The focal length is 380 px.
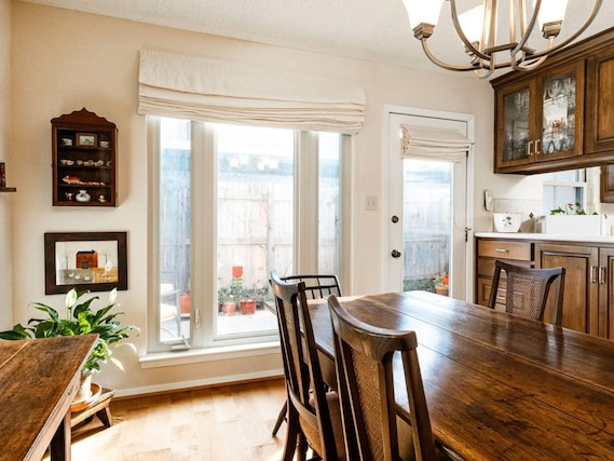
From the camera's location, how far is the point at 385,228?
3.04 m

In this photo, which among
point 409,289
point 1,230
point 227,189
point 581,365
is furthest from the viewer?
point 409,289

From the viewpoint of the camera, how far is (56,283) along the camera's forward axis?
2.26 meters

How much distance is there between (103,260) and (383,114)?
227cm

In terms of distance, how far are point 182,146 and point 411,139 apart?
1752 mm

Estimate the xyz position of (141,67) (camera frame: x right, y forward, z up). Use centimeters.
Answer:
(-102, 236, 101)

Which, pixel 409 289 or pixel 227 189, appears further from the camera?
pixel 409 289

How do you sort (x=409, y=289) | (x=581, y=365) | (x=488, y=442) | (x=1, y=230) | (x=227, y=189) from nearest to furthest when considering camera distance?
(x=488, y=442) → (x=581, y=365) → (x=1, y=230) → (x=227, y=189) → (x=409, y=289)

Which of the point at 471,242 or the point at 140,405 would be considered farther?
the point at 471,242

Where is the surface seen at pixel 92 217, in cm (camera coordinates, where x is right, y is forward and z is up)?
(-131, 232, 8)

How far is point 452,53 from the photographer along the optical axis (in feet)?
9.38

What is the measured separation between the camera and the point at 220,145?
2.65 meters

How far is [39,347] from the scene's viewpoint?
46.7 inches

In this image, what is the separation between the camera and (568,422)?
77 cm

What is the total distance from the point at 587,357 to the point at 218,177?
2.22 metres

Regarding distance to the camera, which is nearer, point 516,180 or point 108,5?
point 108,5

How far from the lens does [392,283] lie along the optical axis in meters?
3.09

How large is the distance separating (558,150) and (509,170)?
1.51 ft

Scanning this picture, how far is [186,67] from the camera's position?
2.45m

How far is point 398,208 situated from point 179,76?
188 centimetres

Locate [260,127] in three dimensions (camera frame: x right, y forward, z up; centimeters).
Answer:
(-33, 269, 72)

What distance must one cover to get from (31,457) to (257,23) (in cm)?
245

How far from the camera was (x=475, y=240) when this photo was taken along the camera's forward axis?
336cm
